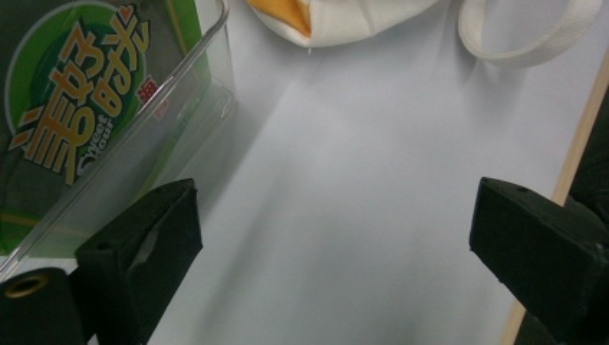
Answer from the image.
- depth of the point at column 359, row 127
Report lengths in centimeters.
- 19.4 cm
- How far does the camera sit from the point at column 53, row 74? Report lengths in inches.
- 3.2 in
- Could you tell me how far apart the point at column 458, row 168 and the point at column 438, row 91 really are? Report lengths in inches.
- 2.1 in
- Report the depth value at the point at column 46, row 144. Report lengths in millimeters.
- 88 mm
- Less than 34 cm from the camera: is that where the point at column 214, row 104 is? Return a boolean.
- true
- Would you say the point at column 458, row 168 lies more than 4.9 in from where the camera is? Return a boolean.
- true
